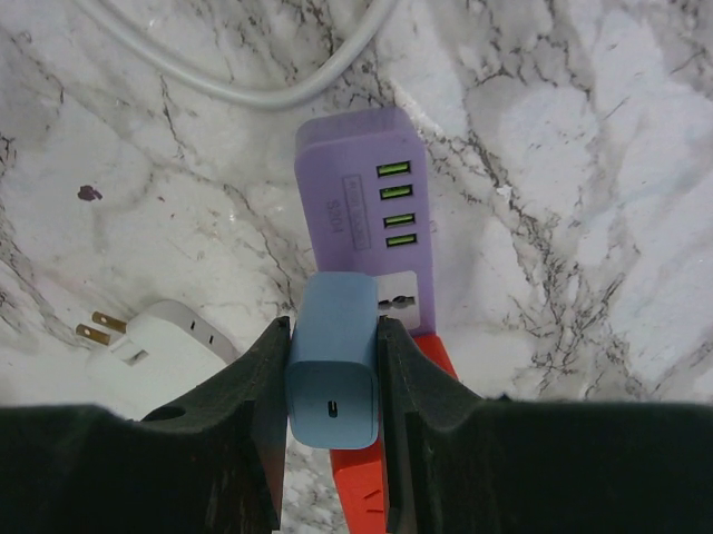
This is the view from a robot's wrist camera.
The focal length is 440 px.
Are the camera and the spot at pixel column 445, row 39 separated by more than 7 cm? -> yes
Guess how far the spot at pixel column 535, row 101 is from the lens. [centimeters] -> 18.4 cm
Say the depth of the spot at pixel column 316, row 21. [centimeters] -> 16.0 cm
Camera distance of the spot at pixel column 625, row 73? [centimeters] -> 18.1 cm
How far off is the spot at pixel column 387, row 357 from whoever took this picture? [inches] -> 4.1 in
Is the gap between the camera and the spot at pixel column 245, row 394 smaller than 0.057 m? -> no
